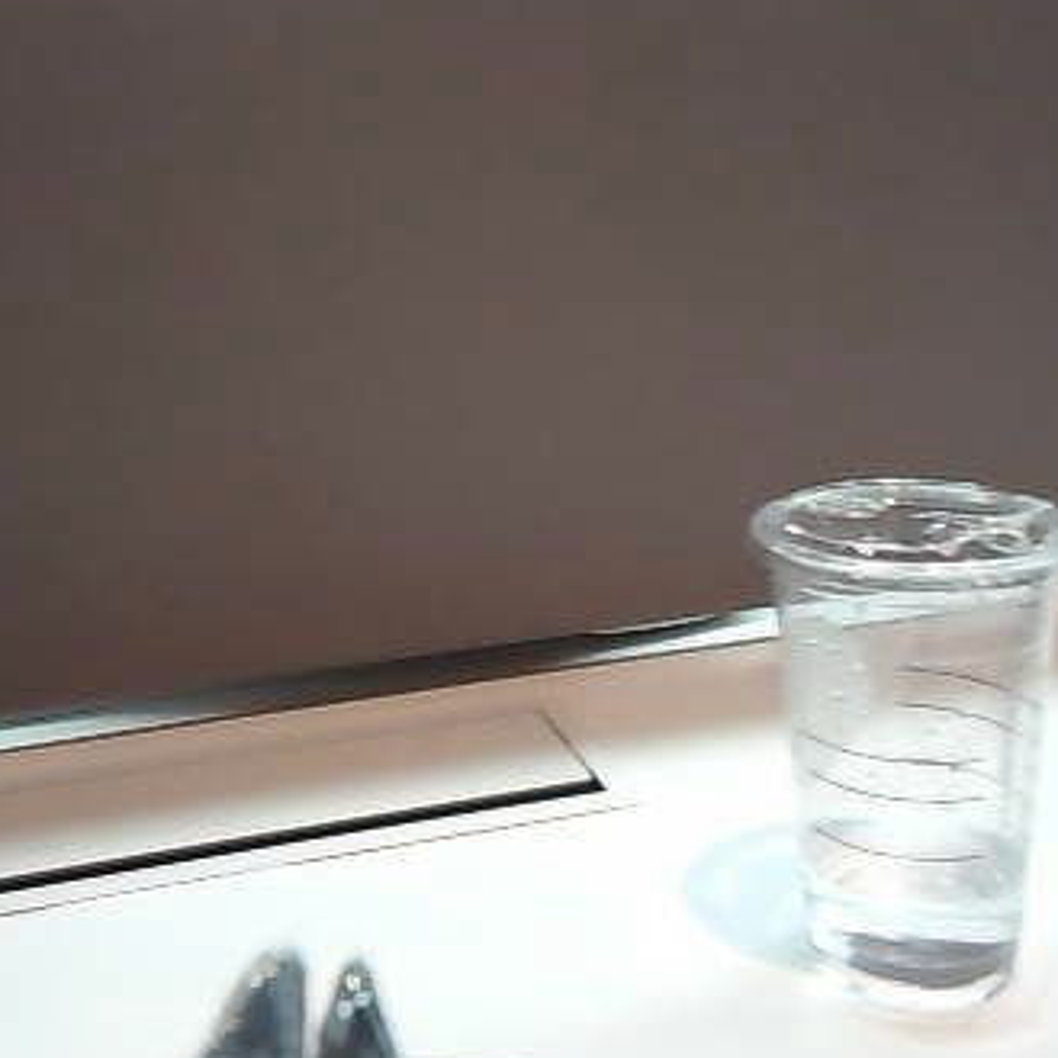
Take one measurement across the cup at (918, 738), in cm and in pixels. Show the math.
Real size: about 16.7 cm
Opposite edges: (918, 480), (918, 1008)
Size in the image = 1008 - 480 = 528 px
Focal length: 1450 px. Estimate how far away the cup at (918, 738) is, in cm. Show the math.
Distance = focal length * real size / size in the image = 1450 * 16.7 / 528 = 45.9 cm
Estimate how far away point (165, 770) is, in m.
0.670
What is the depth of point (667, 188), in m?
0.703
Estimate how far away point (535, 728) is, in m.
0.692
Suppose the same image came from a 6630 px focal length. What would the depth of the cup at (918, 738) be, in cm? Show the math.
Distance = focal length * real size / size in the image = 6630 * 16.7 / 528 = 209.7 cm
